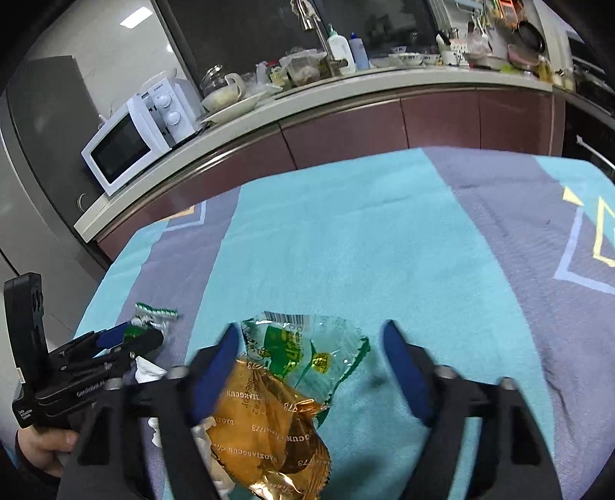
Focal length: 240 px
far object pixel (345, 233) vs pixel (381, 408)	Pixel (345, 233)
nearer item, pixel (164, 164) vs pixel (467, 176)	Pixel (467, 176)
depth at pixel (379, 171)	24.0 cm
